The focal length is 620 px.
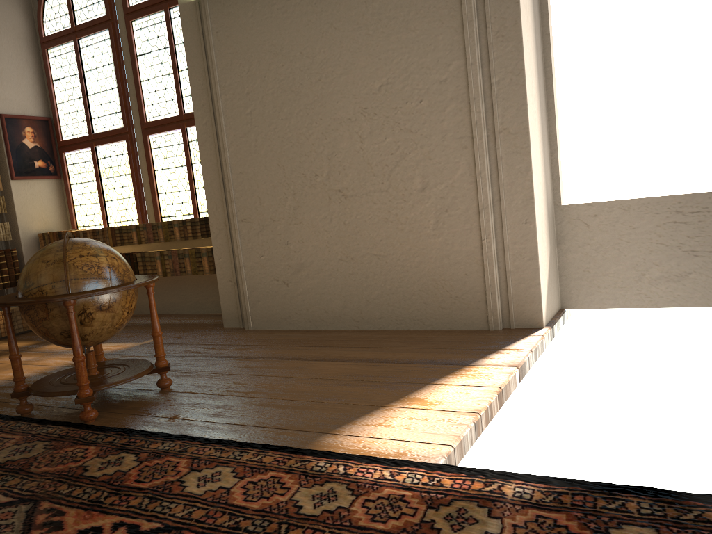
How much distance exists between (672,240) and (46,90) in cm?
952

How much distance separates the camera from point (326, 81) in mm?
6586

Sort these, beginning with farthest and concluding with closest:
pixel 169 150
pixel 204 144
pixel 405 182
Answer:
pixel 169 150 → pixel 204 144 → pixel 405 182

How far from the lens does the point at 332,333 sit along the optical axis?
6.88m

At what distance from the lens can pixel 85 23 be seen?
9350mm

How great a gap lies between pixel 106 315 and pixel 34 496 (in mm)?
1713

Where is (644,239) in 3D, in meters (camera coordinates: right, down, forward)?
(2.96, -0.41, 6.31)

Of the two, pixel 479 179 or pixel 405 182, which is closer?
pixel 479 179

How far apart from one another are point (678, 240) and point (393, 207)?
2879 mm

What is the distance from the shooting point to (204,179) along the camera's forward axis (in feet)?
25.3

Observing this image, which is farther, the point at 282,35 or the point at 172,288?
the point at 172,288

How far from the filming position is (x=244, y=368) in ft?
19.0

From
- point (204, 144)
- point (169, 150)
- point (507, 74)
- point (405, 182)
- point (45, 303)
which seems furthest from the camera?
point (169, 150)

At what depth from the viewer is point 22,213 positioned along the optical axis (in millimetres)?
9653

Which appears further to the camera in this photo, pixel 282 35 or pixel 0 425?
pixel 282 35

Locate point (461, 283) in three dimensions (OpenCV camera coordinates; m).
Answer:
(1.07, 0.04, 6.25)

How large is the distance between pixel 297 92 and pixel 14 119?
5.46 m

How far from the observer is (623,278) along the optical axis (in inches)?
254

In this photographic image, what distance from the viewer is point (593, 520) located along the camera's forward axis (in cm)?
255

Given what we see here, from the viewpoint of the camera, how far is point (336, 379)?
5.08 meters

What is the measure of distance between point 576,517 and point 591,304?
14.6 ft

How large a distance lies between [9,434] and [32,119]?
23.0 ft

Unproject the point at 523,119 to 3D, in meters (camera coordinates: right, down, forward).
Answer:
(1.58, -1.50, 5.79)
